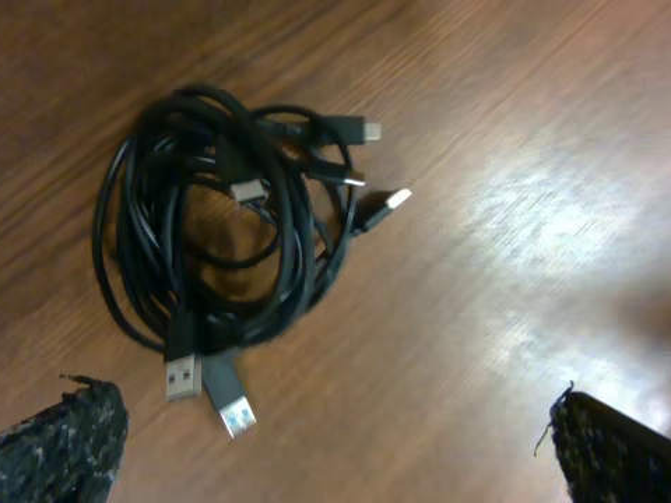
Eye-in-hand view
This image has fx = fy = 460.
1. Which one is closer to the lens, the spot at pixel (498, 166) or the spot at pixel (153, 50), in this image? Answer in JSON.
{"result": "spot at pixel (153, 50)"}
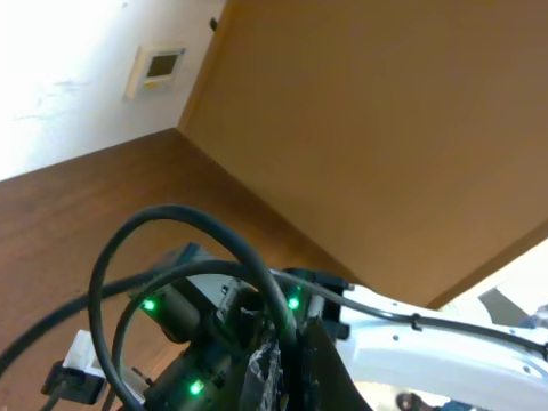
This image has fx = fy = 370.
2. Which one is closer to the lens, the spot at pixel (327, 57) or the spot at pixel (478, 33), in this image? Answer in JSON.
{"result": "spot at pixel (478, 33)"}
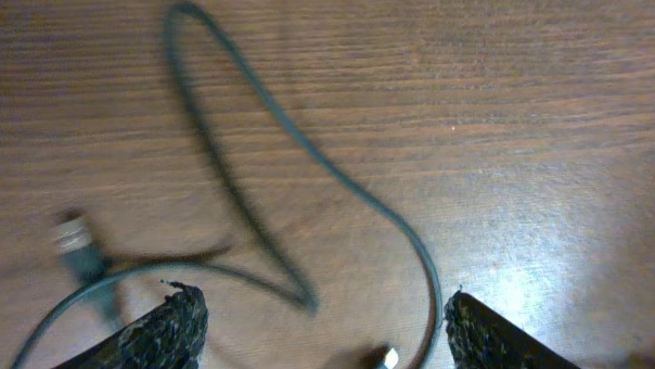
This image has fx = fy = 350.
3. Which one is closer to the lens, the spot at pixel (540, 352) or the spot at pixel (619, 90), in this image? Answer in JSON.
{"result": "spot at pixel (540, 352)"}
